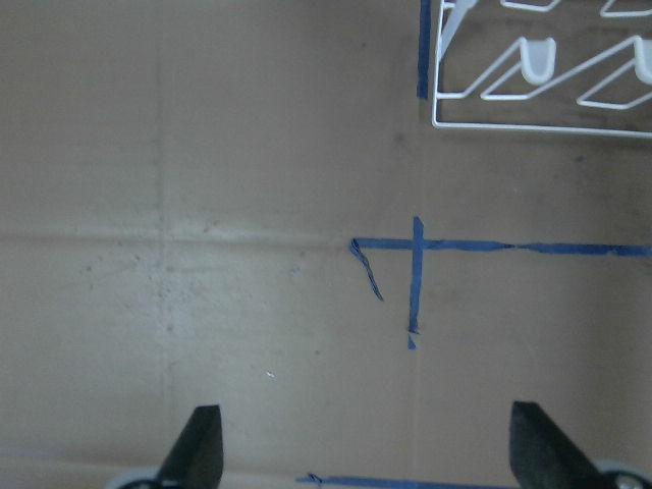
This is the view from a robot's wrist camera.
Between the surface at column 198, row 436 and the surface at column 385, row 253, the one lying at greater depth is the surface at column 385, row 253.
distance from the surface at column 198, row 436 to the surface at column 337, row 332 is roughly three hundred forty-eight millimetres
Straight-line distance, the surface at column 410, row 354 to the surface at column 628, row 390: two hundred nine millimetres.
